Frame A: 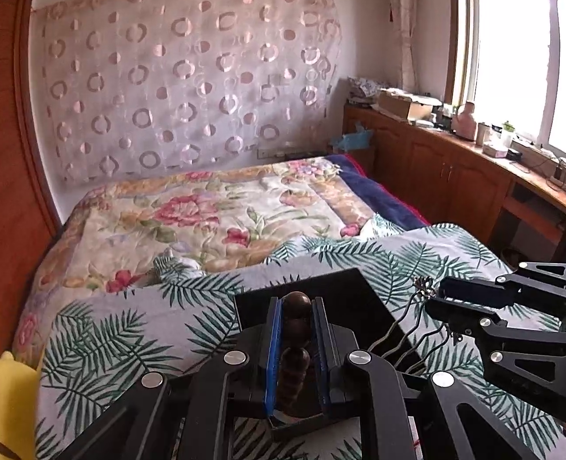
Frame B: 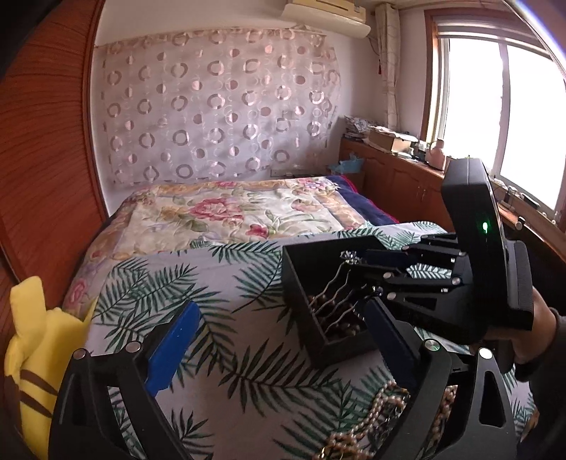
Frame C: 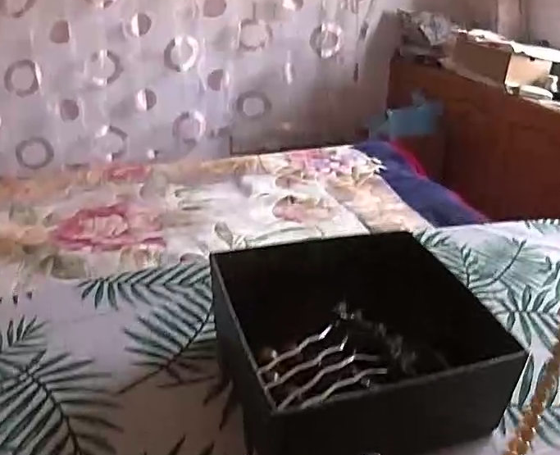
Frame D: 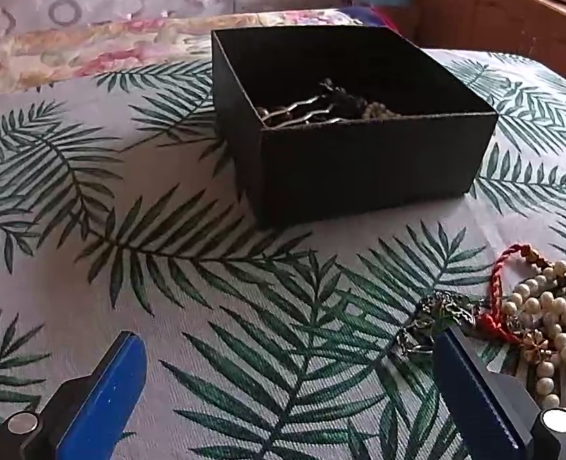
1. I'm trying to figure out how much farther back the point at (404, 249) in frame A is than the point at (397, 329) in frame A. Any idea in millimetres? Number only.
176
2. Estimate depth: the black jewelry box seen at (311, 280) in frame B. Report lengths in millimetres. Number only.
273
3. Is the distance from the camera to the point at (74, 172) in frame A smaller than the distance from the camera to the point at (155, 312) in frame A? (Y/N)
N
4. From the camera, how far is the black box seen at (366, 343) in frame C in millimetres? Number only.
272
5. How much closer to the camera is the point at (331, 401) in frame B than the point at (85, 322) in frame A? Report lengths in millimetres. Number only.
107
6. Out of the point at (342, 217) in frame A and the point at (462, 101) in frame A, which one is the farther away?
point at (462, 101) in frame A
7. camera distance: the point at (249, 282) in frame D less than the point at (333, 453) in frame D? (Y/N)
N
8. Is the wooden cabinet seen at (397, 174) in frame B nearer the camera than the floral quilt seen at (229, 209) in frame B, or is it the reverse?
floral quilt
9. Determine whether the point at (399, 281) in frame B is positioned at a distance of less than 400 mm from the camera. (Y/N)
Y
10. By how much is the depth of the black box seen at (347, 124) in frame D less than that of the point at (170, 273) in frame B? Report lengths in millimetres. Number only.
104
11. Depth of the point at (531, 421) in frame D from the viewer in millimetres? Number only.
71
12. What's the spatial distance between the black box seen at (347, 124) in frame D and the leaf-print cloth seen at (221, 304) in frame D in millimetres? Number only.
92
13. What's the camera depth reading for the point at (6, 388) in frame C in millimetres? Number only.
263
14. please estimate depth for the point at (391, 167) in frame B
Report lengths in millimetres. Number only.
1542
